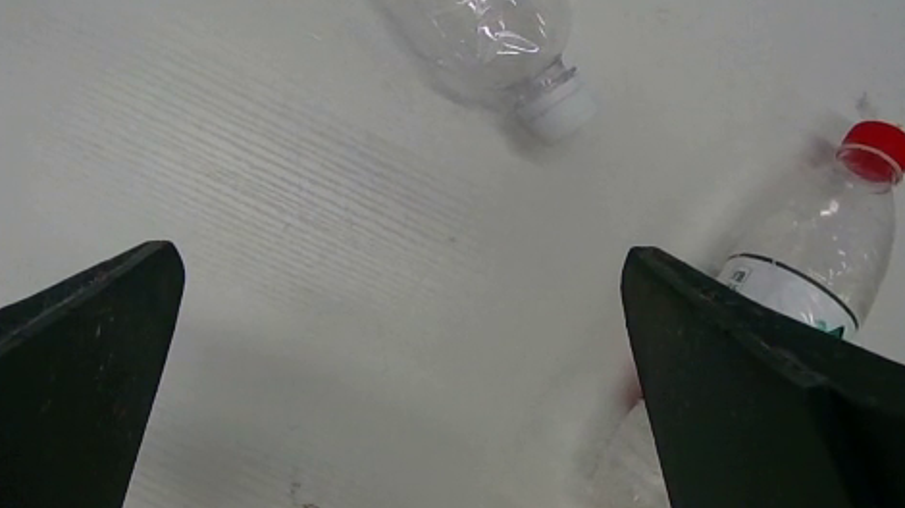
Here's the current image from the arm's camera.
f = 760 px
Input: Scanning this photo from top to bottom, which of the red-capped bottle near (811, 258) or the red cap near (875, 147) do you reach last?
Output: the red-capped bottle
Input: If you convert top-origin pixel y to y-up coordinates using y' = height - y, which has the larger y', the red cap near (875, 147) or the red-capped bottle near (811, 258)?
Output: the red cap
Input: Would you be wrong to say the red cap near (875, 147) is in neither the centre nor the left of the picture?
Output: no
